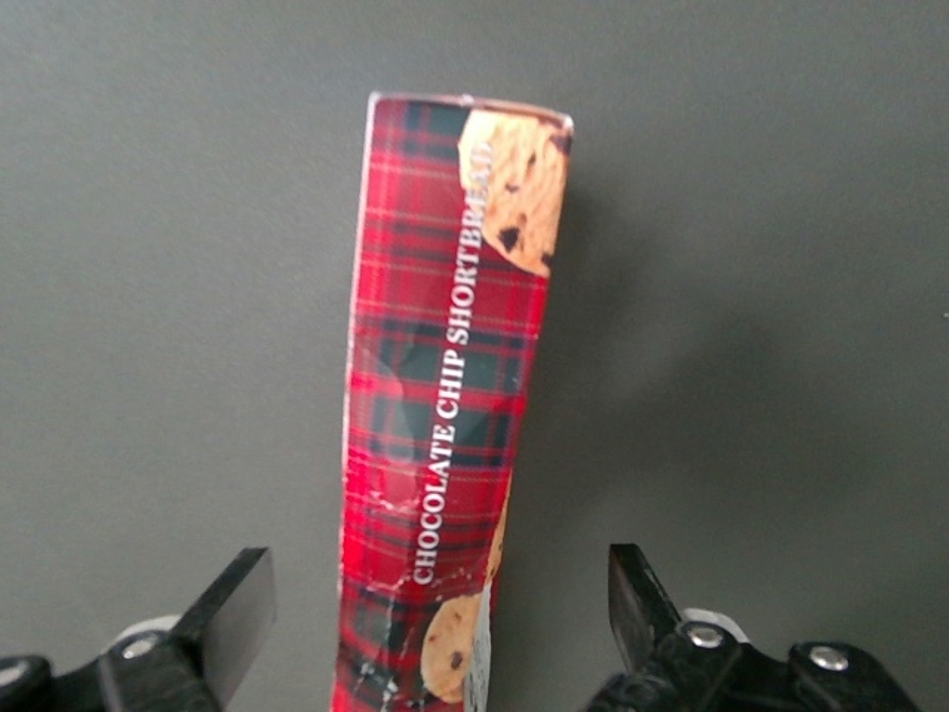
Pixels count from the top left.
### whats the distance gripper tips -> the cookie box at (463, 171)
10.5 centimetres

